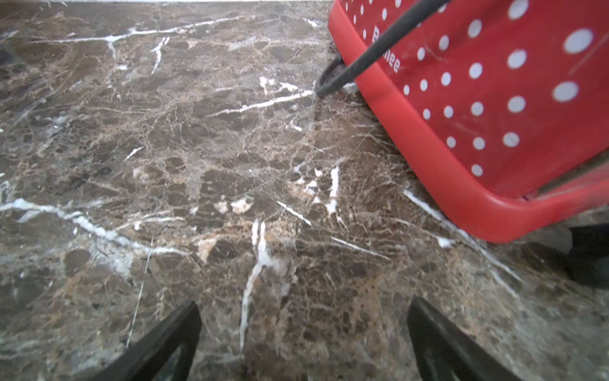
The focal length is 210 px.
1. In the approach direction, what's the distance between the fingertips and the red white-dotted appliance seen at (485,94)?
Approximately 4.9 cm.
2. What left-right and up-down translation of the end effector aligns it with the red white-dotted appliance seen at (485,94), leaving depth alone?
Move 8.7 cm to the right and 8.0 cm up to align with the red white-dotted appliance seen at (485,94).
